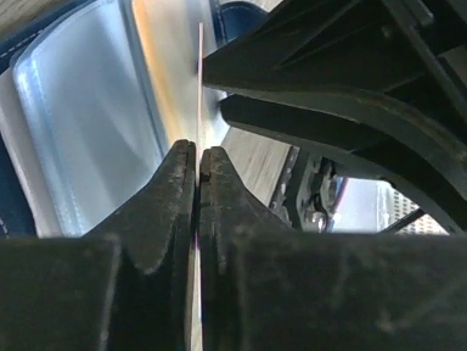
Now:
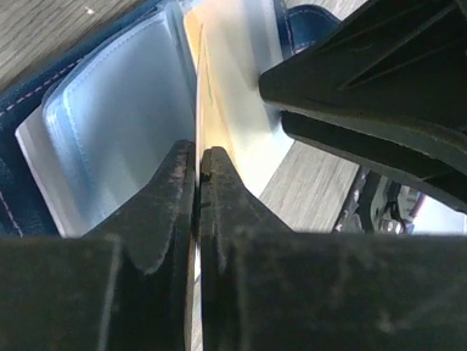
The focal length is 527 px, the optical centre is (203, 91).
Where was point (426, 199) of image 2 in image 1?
[346, 187]
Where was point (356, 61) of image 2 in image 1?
[287, 44]
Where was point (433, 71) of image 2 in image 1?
[355, 47]
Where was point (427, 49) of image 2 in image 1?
[349, 29]
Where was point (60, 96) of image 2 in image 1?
[28, 58]
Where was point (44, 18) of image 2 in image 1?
out of view
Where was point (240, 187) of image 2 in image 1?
on the gripper
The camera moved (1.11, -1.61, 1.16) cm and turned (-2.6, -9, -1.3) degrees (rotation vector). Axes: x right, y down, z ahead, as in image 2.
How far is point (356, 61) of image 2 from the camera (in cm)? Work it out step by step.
In image 1: (287, 44)
Lens distortion: small
With the camera's turn undone = (287, 44) rotated by (2.6, 9, 1.3) degrees = (377, 20)
Parallax in y = 20 - 61 = -41 px
Pixels from centre = 20 - 91 = -71 px
Depth = (focal length * move down - pixels from centre * move ahead) / parallax = (527 * (-1.61) - (-71) * 1.16) / (-41) = (-848.47 - (-82.36)) / (-41) = -766.11 / (-41) = 18.7 cm
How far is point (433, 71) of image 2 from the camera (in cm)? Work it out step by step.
In image 1: (355, 47)
Lens distortion: small
With the camera's turn undone = (355, 47) rotated by (2.6, 9, 1.3) degrees = (452, 24)
Parallax in y = 24 - 71 = -47 px
Pixels from centre = 24 - 91 = -67 px
Depth = (focal length * move down - pixels from centre * move ahead) / parallax = (527 * (-1.61) - (-67) * 1.16) / (-47) = (-848.47 - (-77.72)) / (-47) = -770.75 / (-47) = 16.4 cm
